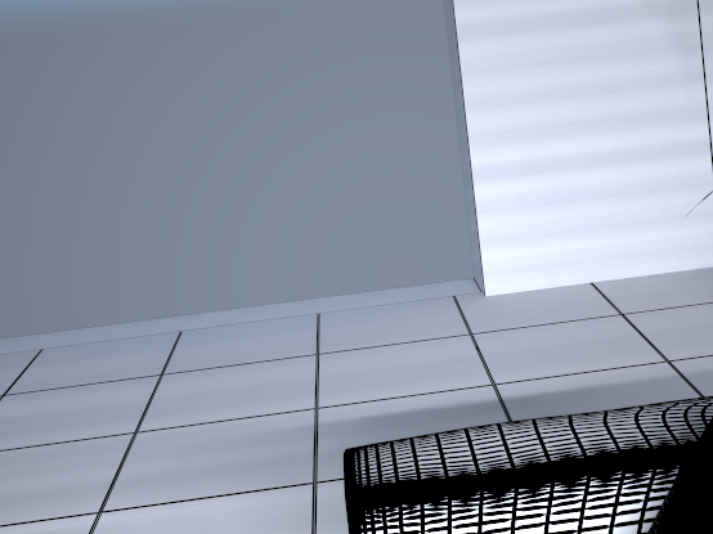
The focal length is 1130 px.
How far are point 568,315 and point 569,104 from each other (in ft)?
3.05

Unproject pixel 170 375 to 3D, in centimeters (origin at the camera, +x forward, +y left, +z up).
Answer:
(450, 71, -41)

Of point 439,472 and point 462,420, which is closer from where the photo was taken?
point 439,472

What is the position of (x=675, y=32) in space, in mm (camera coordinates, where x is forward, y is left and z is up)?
(4797, -1386, 1008)

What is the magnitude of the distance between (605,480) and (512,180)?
313cm

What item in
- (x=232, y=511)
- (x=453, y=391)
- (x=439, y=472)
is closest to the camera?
(x=439, y=472)

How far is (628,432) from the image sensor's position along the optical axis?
77.4 inches

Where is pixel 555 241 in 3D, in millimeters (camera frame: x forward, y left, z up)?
(4985, -872, 112)

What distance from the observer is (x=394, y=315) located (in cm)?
491

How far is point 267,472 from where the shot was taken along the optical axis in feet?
11.3

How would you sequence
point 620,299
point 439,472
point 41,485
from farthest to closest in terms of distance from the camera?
point 620,299 > point 41,485 > point 439,472

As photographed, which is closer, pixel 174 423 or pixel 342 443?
pixel 342 443

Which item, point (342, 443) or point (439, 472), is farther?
point (342, 443)

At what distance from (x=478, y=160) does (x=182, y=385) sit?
157 cm

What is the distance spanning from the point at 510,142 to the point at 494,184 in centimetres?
20

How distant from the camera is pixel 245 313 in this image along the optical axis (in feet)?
17.3

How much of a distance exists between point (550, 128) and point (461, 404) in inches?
62.3

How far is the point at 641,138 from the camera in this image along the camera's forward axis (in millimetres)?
4895

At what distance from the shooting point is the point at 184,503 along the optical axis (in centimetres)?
332

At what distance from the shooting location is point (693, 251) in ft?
16.4

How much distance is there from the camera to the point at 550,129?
487cm

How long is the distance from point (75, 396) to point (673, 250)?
8.47 ft

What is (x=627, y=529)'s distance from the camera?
1905mm
